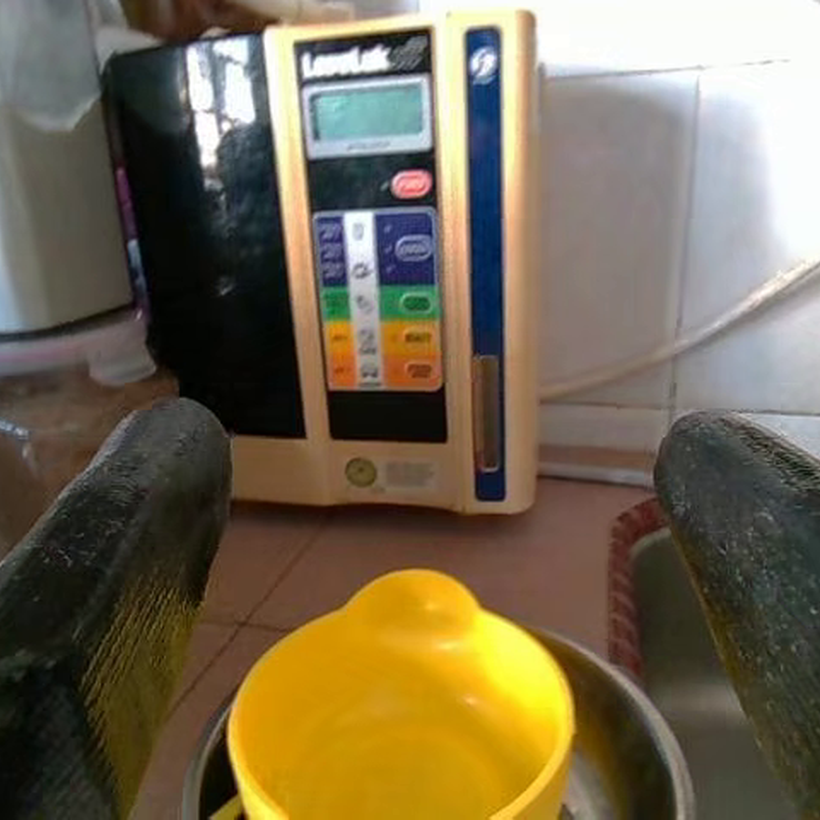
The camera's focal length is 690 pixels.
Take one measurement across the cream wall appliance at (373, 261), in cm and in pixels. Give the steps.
True size ≈ 23.1 cm
Edges: (142, 261), (535, 261)
Size in the image = 535 − 142 = 393 px
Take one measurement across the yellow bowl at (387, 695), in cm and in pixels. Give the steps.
True size ≈ 10.7 cm
Edges: (238, 695), (569, 695)
Size in the image = 569 − 238 = 331 px
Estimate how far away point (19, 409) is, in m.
0.339
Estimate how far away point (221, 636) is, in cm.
34.5
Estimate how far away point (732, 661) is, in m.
0.084
